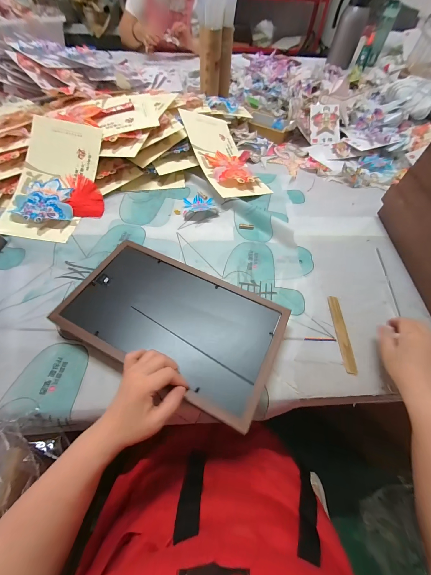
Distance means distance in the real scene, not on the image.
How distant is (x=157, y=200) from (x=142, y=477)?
60.6 centimetres

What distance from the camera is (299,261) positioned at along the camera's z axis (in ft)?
1.682

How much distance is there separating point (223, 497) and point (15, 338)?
1.410 feet

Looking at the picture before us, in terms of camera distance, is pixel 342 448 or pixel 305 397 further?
pixel 342 448

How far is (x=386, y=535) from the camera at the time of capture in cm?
73.3

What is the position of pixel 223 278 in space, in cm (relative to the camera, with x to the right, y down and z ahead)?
(1.5, -1.9, 47.7)

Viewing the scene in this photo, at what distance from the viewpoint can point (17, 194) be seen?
56.7 centimetres

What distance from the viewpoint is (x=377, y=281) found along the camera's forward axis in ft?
1.633

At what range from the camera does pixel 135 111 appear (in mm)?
635

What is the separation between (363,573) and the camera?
73.0cm

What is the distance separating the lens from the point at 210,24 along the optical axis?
730 mm

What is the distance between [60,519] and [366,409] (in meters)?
0.979

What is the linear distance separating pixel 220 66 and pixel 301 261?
794mm

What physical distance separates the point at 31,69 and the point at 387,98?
1.314m

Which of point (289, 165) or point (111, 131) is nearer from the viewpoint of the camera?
point (111, 131)

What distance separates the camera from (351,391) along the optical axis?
1.219 feet

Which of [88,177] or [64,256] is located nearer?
[64,256]

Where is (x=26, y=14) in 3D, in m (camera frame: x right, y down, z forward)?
(-0.897, -1.297, 1.101)

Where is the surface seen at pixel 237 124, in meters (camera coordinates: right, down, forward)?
(0.077, -0.576, 0.820)

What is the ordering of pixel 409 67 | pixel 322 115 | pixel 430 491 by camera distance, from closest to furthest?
pixel 430 491, pixel 322 115, pixel 409 67

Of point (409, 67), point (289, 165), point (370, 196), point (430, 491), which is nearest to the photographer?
point (430, 491)

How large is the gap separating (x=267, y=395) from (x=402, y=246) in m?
0.454

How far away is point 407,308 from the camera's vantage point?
1.516ft
